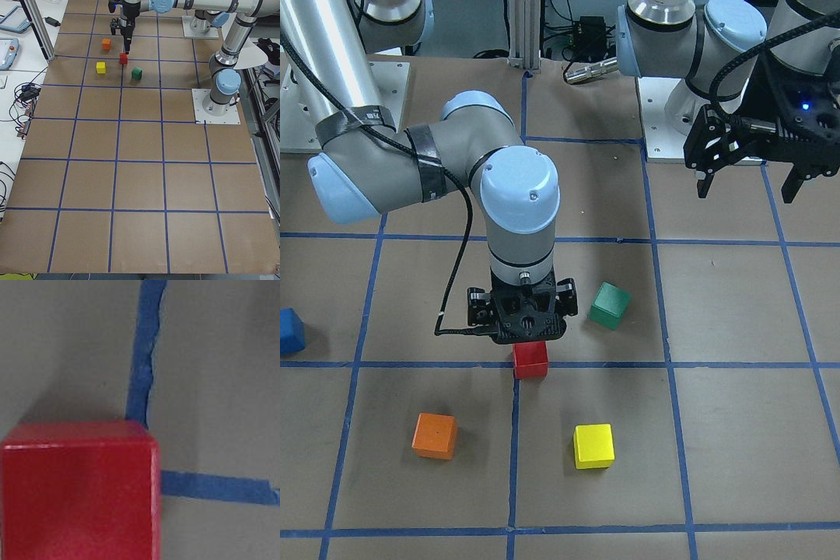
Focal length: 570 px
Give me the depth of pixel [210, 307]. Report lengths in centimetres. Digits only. 21.8
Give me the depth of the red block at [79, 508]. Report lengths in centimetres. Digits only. 17.2
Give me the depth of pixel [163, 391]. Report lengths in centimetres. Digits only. 22.0
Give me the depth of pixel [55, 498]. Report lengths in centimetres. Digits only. 17.0
